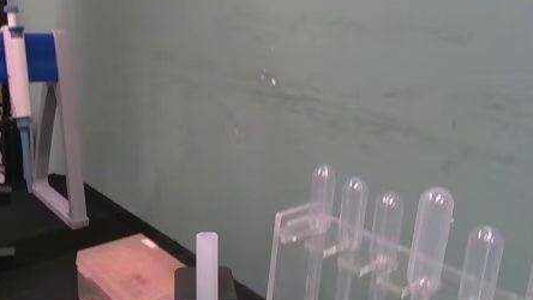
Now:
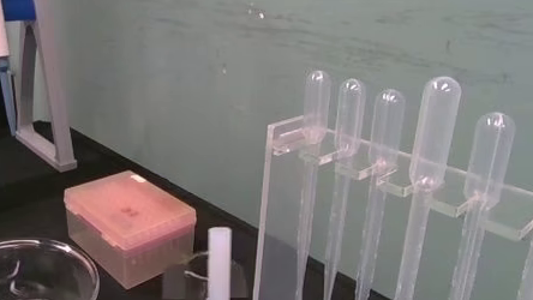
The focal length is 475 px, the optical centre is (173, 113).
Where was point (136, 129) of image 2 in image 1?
[147, 182]
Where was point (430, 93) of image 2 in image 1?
[425, 203]
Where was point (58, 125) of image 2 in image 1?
[73, 182]
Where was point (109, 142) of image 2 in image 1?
[120, 193]
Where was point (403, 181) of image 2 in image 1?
[402, 282]
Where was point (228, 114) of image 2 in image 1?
[239, 175]
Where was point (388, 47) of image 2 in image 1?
[396, 120]
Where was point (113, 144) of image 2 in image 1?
[123, 196]
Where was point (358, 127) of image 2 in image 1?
[360, 221]
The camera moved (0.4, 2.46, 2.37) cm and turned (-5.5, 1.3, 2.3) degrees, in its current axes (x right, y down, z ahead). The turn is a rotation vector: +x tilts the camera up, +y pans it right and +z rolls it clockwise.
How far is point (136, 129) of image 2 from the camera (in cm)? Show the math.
Same point in image 1: (147, 182)
Lens distortion: small
Corrected for the turn = (147, 182) rotated by (5.5, -1.3, -2.3) degrees = (138, 137)
Disparity in y = 137 - 129 = 8 px, too small to triangulate
Depth ~ 118.1 cm
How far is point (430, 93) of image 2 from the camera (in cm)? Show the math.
Same point in image 1: (425, 203)
Lens distortion: small
Corrected for the turn = (425, 203) rotated by (5.5, -1.3, -2.3) degrees = (411, 146)
Disparity in y = 146 - 93 = 53 px
Pixels from centre = 146 - 113 = 33 px
Depth = (focal length * move down - pixels from centre * move ahead) / disparity = (475 * 2.46 - 33 * 2.37) / 53 = (1168.5 - 78.21) / 53 = 1090.29 / 53 = 20.6 cm
